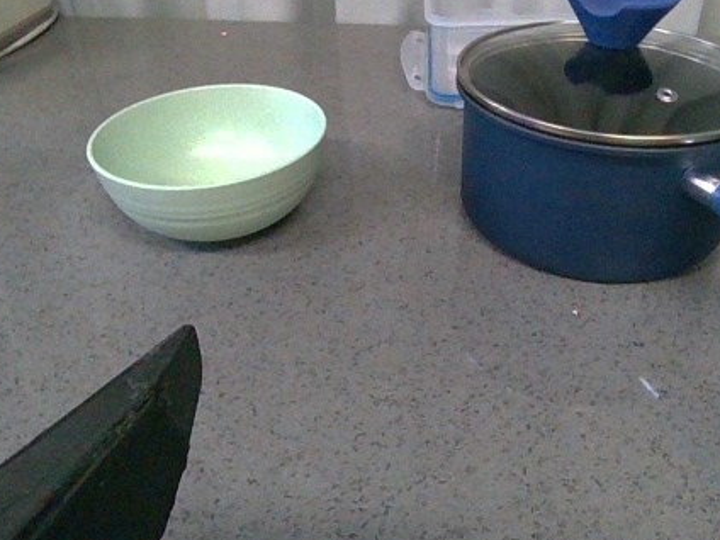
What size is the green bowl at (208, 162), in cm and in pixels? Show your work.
Actual span ≈ 12.3 cm
Edges: (89, 163), (318, 163)
Apparent span = 318 - 89 = 229 px
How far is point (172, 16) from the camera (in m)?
0.793
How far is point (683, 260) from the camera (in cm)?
36.0
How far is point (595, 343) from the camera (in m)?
0.323
